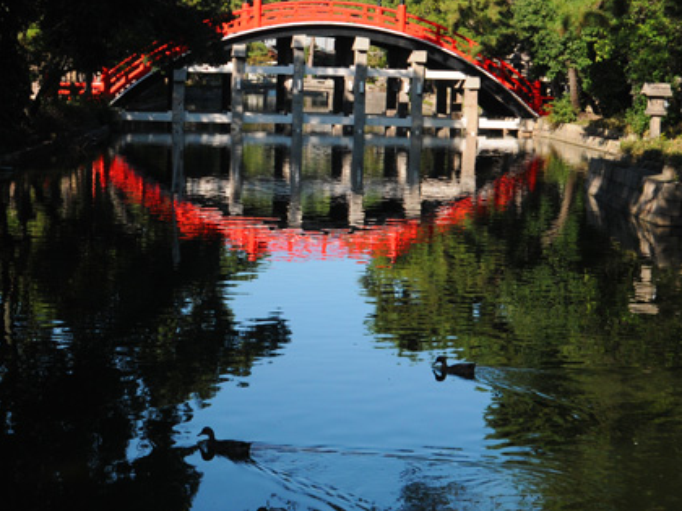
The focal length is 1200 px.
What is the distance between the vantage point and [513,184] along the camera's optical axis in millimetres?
30734

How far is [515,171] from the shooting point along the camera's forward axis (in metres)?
35.0

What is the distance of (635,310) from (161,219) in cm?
997

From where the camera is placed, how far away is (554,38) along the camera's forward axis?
150ft

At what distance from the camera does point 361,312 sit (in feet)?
45.7

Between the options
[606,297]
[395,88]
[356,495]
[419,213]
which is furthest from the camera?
[395,88]

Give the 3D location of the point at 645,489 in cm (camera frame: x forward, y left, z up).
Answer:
(818, -205, -157)

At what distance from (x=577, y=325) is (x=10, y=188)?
15.5 metres

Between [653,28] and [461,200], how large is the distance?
11398mm

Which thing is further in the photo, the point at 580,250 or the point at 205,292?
the point at 580,250

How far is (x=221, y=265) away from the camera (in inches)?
664

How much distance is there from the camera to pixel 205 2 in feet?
159

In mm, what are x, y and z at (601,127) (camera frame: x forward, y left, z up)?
(42837, -9274, 4569)

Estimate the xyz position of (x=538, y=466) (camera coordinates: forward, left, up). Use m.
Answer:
(8.53, -1.38, -1.48)

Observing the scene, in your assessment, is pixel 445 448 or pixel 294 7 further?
pixel 294 7

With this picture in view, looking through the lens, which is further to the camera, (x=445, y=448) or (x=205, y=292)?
(x=205, y=292)

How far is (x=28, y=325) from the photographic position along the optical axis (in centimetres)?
1231

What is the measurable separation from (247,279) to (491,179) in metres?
17.4

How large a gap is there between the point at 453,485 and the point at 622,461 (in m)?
1.40

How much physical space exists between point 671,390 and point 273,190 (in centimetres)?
1827

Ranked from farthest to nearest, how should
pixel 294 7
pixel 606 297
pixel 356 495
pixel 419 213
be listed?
pixel 294 7, pixel 419 213, pixel 606 297, pixel 356 495

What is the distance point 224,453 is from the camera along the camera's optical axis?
27.7 feet

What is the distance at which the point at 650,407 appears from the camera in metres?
10.1
